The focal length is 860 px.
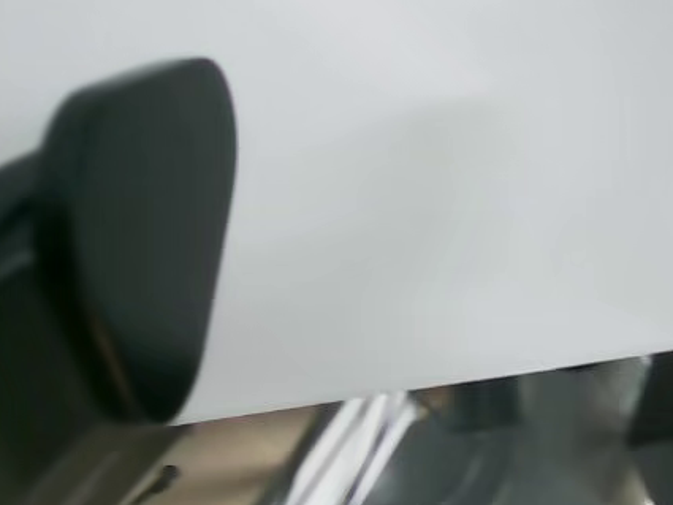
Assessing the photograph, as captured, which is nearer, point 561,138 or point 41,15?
point 561,138

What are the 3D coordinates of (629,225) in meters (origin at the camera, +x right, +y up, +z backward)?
(0.065, 0.006, -0.185)

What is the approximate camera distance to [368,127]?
21.1cm

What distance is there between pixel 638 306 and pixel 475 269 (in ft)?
0.140

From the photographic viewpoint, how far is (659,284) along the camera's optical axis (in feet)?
0.621

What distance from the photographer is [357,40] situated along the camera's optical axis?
198mm

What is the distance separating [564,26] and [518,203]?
0.154ft

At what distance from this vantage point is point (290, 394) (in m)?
0.292

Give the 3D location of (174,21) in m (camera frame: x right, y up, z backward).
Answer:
(-0.040, 0.059, -0.227)

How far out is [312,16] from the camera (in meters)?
0.202

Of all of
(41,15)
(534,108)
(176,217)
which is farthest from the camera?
(41,15)

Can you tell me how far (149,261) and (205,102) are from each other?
22 mm

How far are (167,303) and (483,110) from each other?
0.363 ft

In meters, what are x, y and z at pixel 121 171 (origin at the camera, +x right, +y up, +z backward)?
(-0.020, 0.008, -0.089)

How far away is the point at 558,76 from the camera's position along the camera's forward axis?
0.174m

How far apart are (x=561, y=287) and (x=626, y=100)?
5.5 cm

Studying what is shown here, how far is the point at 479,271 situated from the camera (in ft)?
0.713

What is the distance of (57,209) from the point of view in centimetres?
8.2

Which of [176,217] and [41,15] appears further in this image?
[41,15]

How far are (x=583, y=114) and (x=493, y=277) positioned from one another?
0.181ft

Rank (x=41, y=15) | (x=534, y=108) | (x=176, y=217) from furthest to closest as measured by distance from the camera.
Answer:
(x=41, y=15), (x=534, y=108), (x=176, y=217)

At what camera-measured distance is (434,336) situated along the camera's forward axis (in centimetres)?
24.0
